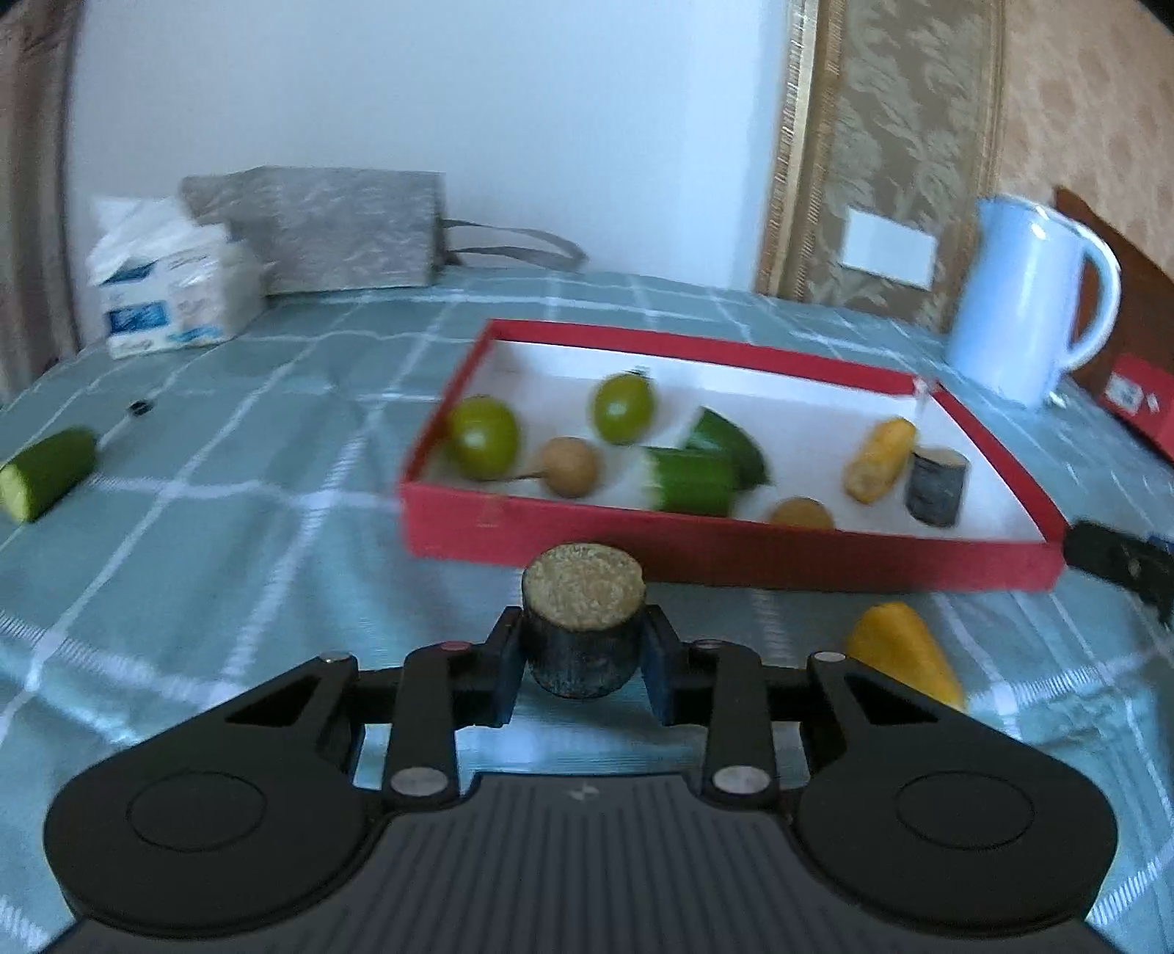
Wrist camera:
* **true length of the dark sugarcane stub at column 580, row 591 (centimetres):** 4.2
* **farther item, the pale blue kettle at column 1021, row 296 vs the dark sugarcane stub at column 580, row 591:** pale blue kettle
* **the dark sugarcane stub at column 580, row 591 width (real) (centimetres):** 2.9
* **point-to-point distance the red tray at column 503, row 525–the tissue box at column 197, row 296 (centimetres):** 36.2
